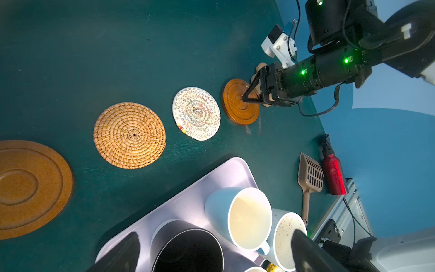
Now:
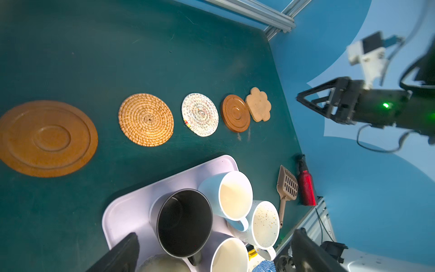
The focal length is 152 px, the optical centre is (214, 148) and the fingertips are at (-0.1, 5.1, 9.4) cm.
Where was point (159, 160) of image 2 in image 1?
[153, 181]
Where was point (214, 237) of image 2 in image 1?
[229, 261]
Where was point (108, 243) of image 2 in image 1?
out of view
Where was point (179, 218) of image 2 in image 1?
[183, 252]
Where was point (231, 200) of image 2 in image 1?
[245, 220]
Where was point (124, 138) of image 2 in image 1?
[106, 165]
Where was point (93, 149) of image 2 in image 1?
[68, 189]
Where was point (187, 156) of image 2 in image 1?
[188, 168]
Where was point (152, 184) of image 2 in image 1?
[150, 212]
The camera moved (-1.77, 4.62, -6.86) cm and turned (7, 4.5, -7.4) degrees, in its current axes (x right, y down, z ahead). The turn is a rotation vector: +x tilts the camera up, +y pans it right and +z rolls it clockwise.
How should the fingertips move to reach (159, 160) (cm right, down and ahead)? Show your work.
Same point in image 1: (153, 181)
Lens distortion: small
With the camera's turn undone = (153, 181) rotated by (-7, -4.5, 7.4) degrees = (131, 193)
Disparity in y = 193 − 160 = 33 px
Pixels from centre = 193 − 148 = 45 px
Depth = (focal length × move down − pixels from centre × move ahead) ÷ disparity = (152 × 4.62 − 45 × (-6.86)) ÷ 33 = (702.24 − (-308.7)) ÷ 33 = 1010.94 ÷ 33 = 30.6 cm
Right of the camera ≈ -11.2 cm
Down from the camera ≈ 2.2 cm
From the fingertips = (right, down, depth) − fingertips = (-11.2, 2.2, 30.6) − (-0.1, 5.1, 9.4) = (-11.1, -2.9, 21.2) cm
If I closed now, would that point be between the fingertips? no
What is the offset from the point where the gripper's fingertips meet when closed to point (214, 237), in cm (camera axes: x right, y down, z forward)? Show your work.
Same point in image 1: (229, 261)
Lens distortion: small
With the camera's turn undone = (229, 261) rotated by (-7, -4.5, 7.4) degrees = (200, 293)
Disparity in y = 293 − 237 = 56 px
Pixels from centre = 293 − 148 = 145 px
Depth = (focal length × move down − pixels from centre × move ahead) ÷ disparity = (152 × 4.62 − 145 × (-6.86)) ÷ 56 = (702.24 − (-994.7)) ÷ 56 = 1696.94 ÷ 56 = 30.3 cm
Right of the camera ≈ 0.0 cm
Down from the camera ≈ 16.2 cm
From the fingertips = (right, down, depth) − fingertips = (0.0, 16.2, 30.3) − (-0.1, 5.1, 9.4) = (0.1, 11.1, 20.9) cm
If I closed now, would that point be between the fingertips? no
